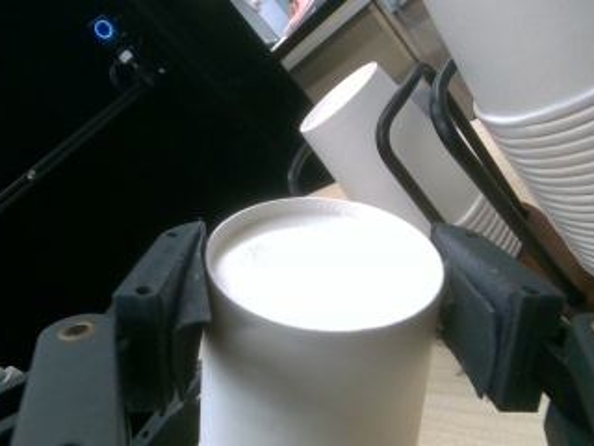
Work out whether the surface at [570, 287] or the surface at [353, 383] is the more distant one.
The surface at [570, 287] is the more distant one.
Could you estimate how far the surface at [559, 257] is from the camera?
0.212 m, roughly.
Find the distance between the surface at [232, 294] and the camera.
The surface at [232, 294] sits about 0.079 m away.
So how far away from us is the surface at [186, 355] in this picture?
It's 0.076 m away.
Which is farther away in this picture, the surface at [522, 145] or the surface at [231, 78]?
Farther: the surface at [231, 78]
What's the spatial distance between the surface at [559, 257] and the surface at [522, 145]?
Around 0.092 m.
